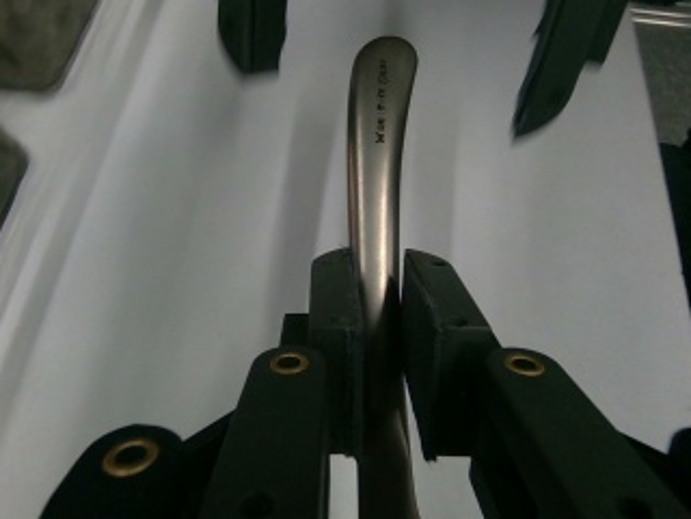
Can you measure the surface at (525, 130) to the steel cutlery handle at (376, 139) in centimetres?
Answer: 3.5 centimeters.
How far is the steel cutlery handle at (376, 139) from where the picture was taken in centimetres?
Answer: 10.4 centimeters.
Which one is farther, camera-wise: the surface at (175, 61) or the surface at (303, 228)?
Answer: The surface at (175, 61).
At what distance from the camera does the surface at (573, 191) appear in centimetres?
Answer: 19.6 centimeters.
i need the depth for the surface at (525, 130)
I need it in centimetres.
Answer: 10.9 centimeters.
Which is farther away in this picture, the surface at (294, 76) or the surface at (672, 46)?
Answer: The surface at (672, 46).
